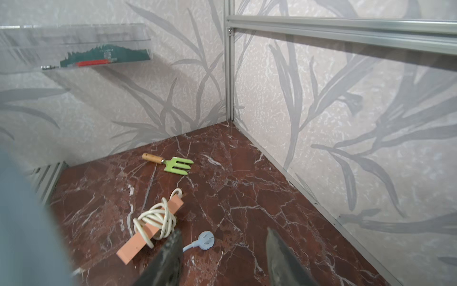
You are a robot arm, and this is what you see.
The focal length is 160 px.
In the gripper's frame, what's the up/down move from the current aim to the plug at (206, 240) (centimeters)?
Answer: Estimate: 28.4 cm down.
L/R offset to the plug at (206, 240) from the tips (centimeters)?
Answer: Best guess: 4.3 cm left.
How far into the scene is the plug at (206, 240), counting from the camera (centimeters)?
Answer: Estimated at 39.3 cm.
